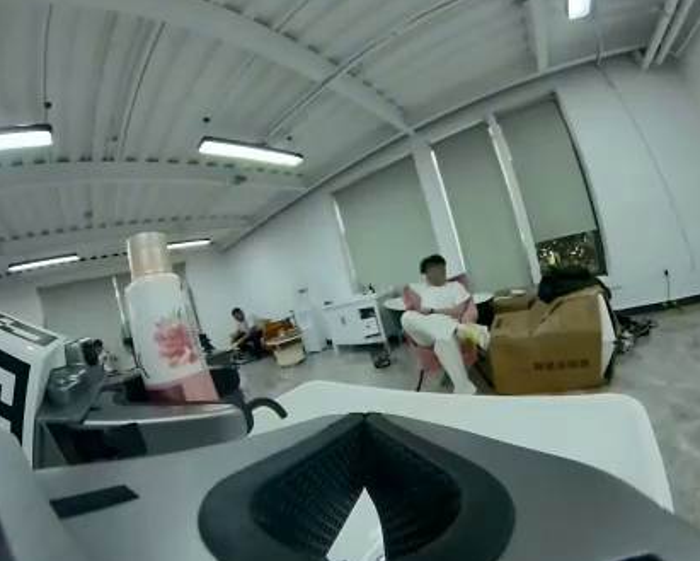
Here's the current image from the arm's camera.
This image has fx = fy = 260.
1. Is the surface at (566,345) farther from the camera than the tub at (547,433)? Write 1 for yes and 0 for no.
1
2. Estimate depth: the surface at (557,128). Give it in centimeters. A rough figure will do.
207 centimeters
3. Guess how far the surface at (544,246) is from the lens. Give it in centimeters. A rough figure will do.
241 centimeters
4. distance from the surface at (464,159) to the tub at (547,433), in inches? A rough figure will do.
120 inches
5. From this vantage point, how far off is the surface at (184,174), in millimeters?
2578 millimeters
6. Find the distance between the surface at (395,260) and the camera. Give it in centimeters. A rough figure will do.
352 centimeters
